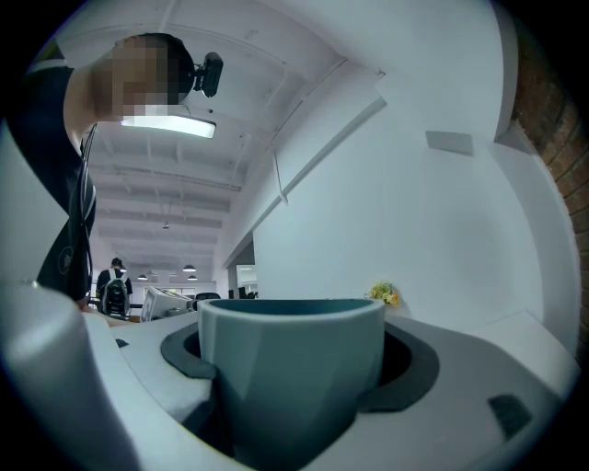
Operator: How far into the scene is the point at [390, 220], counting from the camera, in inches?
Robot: 25.5 in.
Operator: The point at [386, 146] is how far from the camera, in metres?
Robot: 0.667 m.
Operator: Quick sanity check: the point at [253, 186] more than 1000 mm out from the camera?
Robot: Yes.
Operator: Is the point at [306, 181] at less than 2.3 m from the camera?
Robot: Yes.
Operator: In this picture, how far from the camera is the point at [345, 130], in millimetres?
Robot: 857 mm.
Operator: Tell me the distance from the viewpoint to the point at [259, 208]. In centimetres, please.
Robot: 190.8 cm.
